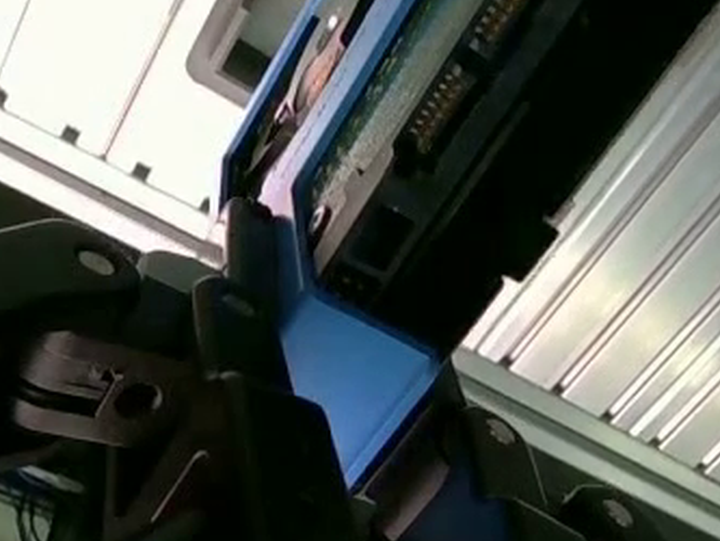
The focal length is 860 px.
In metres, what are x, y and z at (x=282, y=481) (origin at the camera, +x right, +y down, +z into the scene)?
(-0.008, 0.021, 0.083)

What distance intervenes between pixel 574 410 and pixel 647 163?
15.6 centimetres

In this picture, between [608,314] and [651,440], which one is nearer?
[608,314]

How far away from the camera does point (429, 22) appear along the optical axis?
0.146m

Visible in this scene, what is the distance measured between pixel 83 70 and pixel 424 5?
31.2cm

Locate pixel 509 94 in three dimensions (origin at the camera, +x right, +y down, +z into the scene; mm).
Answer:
(21, -25, 127)

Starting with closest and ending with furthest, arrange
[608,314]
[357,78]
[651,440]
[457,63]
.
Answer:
1. [457,63]
2. [357,78]
3. [608,314]
4. [651,440]

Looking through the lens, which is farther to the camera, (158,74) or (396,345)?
(158,74)

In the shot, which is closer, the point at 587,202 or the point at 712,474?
the point at 587,202

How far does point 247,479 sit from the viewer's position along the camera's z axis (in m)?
0.081

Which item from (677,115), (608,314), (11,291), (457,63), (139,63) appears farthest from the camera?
(608,314)

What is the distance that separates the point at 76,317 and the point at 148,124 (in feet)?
1.157

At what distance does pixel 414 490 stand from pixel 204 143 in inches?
13.43

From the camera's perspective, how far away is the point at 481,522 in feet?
0.351

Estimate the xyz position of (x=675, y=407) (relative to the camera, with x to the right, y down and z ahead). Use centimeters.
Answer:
(19.2, 8.5, 54.2)

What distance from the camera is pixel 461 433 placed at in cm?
12.7

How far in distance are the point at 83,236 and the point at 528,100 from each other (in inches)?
2.54

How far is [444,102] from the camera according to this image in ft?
0.427

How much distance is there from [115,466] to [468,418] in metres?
0.053

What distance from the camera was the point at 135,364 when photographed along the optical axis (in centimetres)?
10.5

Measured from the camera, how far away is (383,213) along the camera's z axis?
0.133m

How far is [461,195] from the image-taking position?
13.1 cm

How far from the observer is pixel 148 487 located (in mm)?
101
